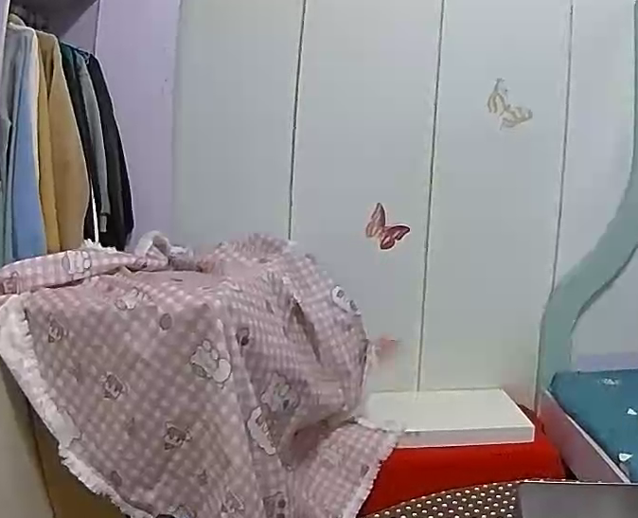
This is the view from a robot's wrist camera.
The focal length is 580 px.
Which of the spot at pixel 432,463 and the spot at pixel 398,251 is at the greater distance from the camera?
the spot at pixel 398,251
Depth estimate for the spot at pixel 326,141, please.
1.64m
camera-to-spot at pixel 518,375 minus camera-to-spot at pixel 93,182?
0.33m
